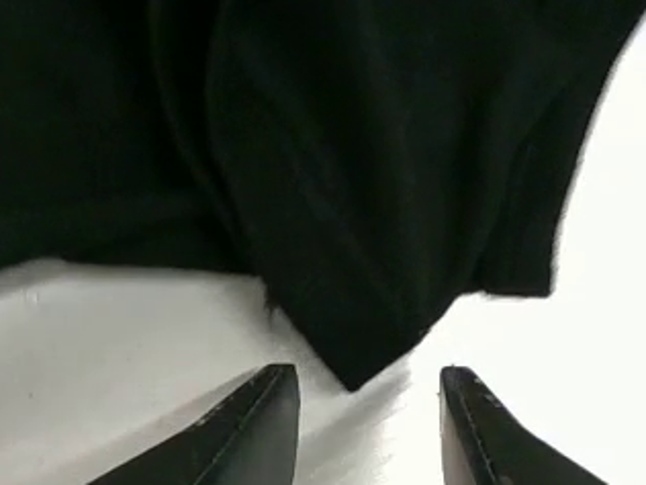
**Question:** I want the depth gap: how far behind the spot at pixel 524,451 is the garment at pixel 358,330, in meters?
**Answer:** 0.052

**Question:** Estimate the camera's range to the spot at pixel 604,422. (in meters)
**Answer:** 0.175

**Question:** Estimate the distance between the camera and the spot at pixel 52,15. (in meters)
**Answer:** 0.132

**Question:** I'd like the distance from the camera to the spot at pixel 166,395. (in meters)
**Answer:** 0.150

